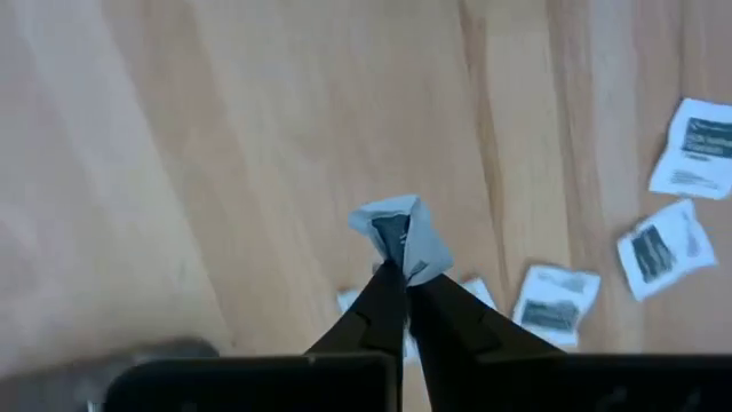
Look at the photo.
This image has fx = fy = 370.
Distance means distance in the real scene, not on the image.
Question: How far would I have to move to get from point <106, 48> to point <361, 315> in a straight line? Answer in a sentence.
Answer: I get 21.5 cm.

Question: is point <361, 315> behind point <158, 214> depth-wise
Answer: no

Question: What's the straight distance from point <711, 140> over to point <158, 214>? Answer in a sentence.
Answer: It's about 33.3 cm.

